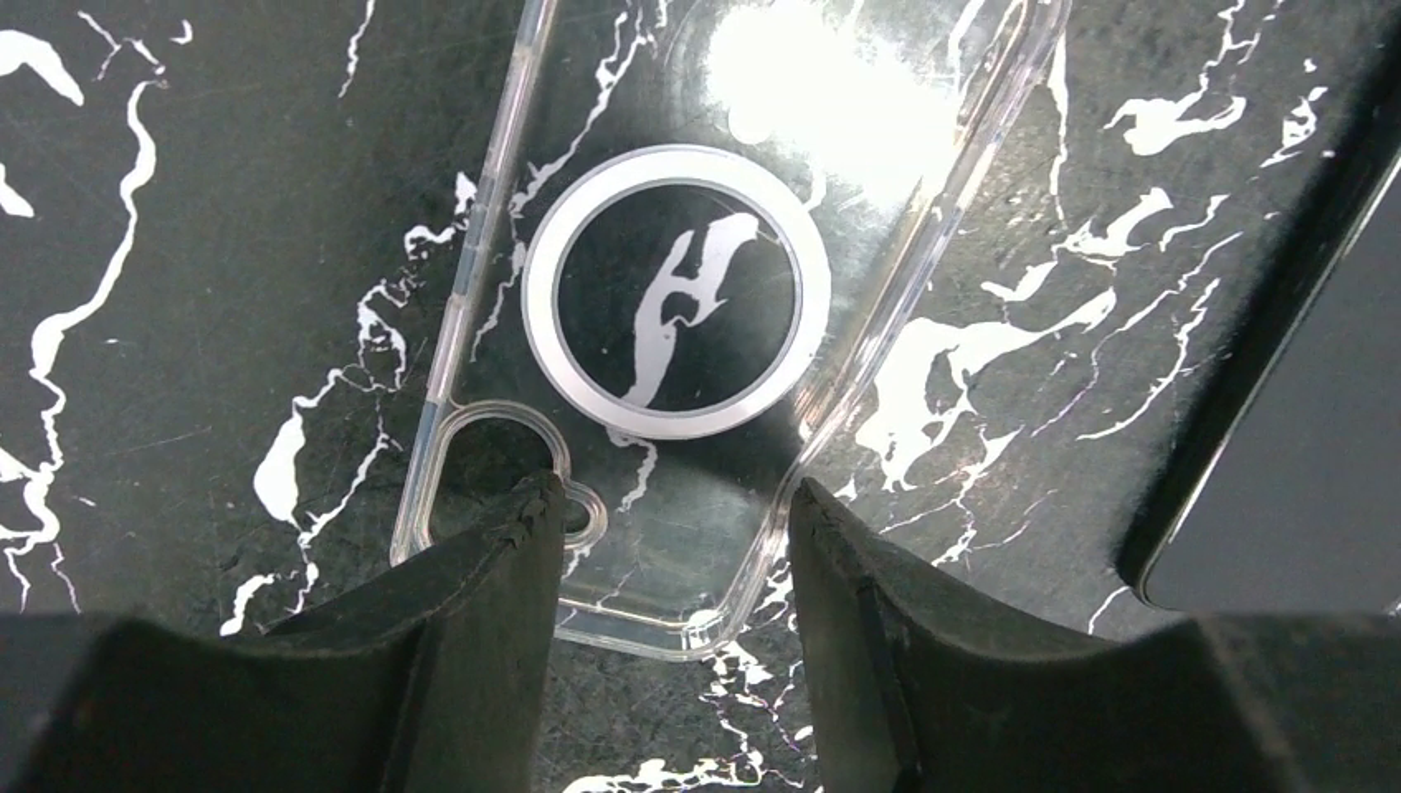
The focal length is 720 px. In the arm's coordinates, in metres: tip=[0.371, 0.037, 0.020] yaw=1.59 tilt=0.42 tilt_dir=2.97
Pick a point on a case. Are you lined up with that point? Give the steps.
Case: at (742, 149)
Going straight down, the gripper lands at: (675, 483)
Offset right in the picture ≈ 0.011 m
Offset up in the picture ≈ 0.067 m
Picture right, in the arm's axes = (cos(yaw), sin(yaw)) = (cos(1.59), sin(1.59)) = (-0.019, 1.000)
Picture up, in the arm's axes = (-sin(yaw), cos(yaw)) = (-1.000, -0.019)
Move = offset right × picture right + offset up × picture up = 0.011 × (-0.019, 1.000) + 0.067 × (-1.000, -0.019) = (-0.067, 0.010) m
Goal = tip + move = (0.371, 0.037) + (-0.067, 0.010) = (0.304, 0.047) m
Distance to move = √((-0.067)² + 0.010²) = 0.068 m
Lined up (within 0.02 m)? 0.068 ≥ 0.02, so no
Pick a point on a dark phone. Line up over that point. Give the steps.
Dark phone: at (1268, 529)
Going straight down, the gripper lands at: (675, 483)
Offset right in the picture ≈ 0.135 m
Offset up in the picture ≈ -0.015 m
Picture right, in the arm's axes = (cos(yaw), sin(yaw)) = (cos(1.59), sin(1.59)) = (-0.019, 1.000)
Picture up, in the arm's axes = (-sin(yaw), cos(yaw)) = (-1.000, -0.019)
Move = offset right × picture right + offset up × picture up = 0.135 × (-0.019, 1.000) + (-0.015) × (-1.000, -0.019) = (0.012, 0.135) m
Goal = tip + move = (0.371, 0.037) + (0.012, 0.135) = (0.383, 0.172) m
Distance to move = √(0.012² + 0.135²) = 0.136 m
Lined up already (within 0.02 m)? 0.136 ≥ 0.02, so no
